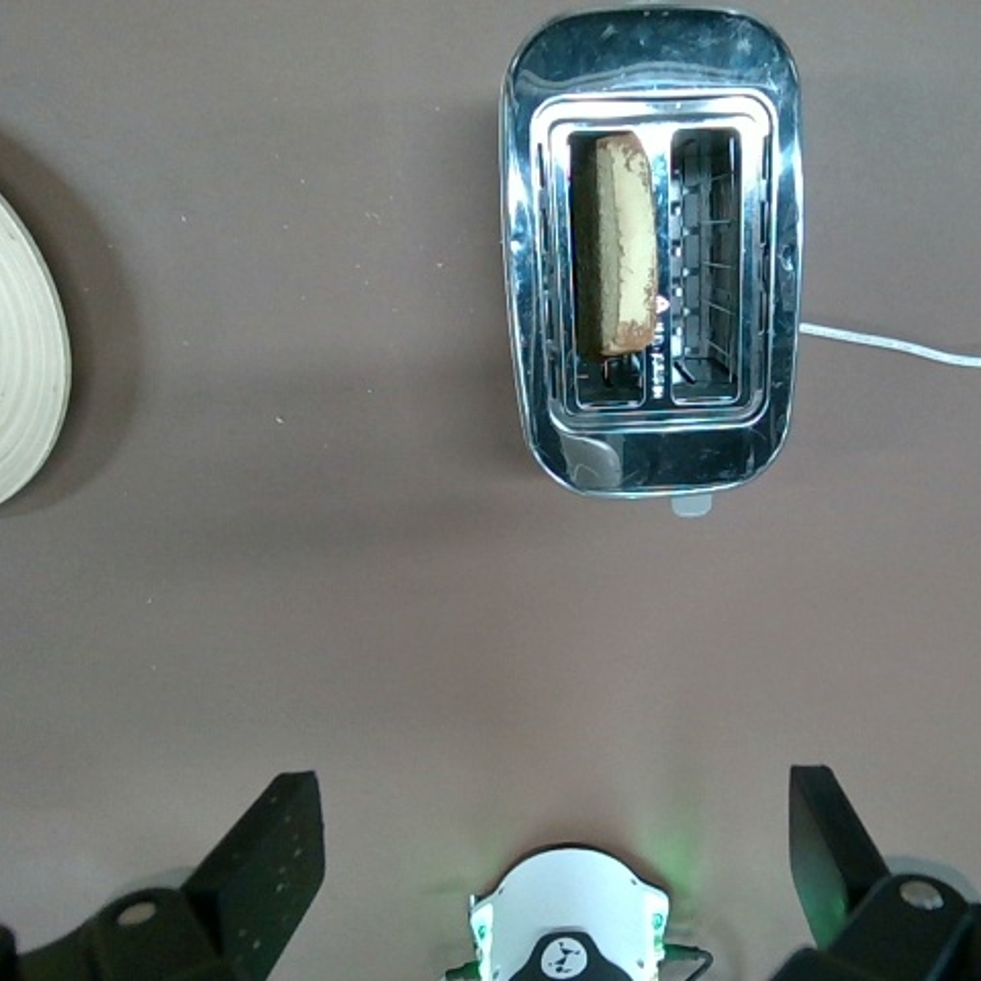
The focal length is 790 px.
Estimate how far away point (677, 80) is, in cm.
38.0
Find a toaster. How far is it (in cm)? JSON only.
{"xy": [648, 438], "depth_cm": 43.6}
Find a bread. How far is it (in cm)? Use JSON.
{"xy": [620, 238], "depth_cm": 38.7}
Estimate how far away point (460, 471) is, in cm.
62.2
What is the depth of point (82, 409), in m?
0.59
